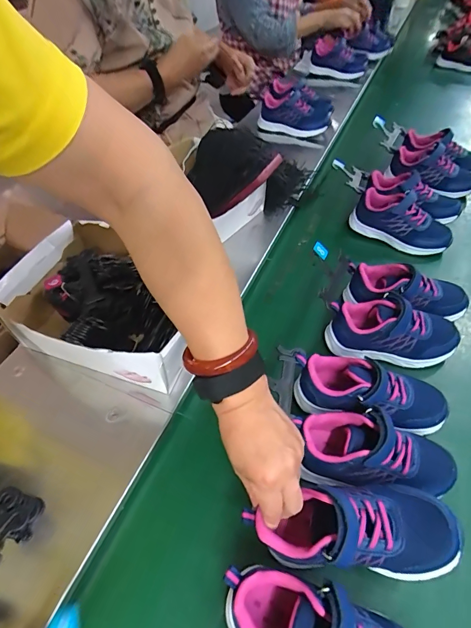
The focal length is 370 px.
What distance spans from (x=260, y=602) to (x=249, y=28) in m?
1.445

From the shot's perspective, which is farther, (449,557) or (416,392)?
(416,392)

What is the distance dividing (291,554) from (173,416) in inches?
8.25

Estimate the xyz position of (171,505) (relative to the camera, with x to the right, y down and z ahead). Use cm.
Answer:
(-7.3, 21.9, 42.8)

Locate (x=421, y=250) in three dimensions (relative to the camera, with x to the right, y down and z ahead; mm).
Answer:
(315, -108, 632)

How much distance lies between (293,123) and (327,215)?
258 mm

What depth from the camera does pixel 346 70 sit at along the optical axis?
40.32 inches

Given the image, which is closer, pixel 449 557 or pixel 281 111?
pixel 449 557

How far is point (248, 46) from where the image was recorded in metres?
1.245

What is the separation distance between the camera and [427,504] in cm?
32.5

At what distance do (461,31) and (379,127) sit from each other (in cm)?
67.5

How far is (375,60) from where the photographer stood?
1050mm

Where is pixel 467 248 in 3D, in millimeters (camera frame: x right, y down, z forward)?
(427, -121, 688)

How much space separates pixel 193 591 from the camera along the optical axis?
14.26 inches

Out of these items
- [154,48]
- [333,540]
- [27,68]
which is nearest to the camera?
[27,68]

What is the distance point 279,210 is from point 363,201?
14.9 cm

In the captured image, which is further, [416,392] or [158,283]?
[416,392]

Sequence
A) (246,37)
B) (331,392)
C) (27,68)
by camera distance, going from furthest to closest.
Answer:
(246,37) → (331,392) → (27,68)

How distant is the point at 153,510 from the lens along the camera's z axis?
0.431 m

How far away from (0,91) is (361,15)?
133.8cm

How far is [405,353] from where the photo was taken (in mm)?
490

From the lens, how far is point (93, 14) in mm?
725

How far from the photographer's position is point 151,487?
0.448m
